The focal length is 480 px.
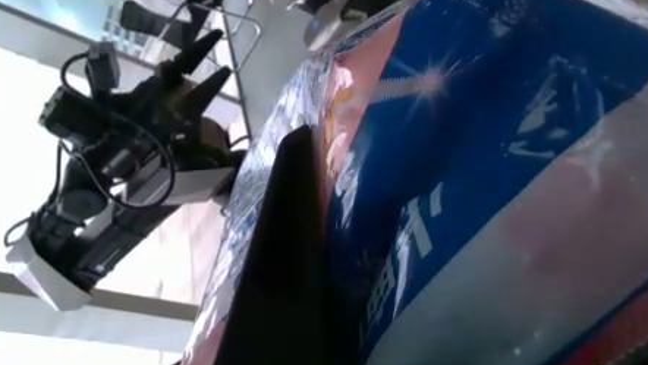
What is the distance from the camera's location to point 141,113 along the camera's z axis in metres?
0.512

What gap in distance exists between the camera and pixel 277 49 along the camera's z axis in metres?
3.004

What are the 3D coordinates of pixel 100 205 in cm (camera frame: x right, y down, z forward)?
(-26.3, 2.8, 54.3)

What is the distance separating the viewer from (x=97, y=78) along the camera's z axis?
47.9 centimetres

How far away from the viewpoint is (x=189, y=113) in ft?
1.681

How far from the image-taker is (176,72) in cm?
55.2

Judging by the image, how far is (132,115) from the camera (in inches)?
20.07

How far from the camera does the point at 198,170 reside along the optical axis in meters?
0.557

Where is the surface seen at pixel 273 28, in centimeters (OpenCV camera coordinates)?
(-34.2, -103.0, 316.6)

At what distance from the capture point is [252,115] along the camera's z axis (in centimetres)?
302.7

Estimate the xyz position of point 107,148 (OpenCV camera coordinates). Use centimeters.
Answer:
(-24.0, -3.7, 51.1)

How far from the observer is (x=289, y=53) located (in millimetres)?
2844
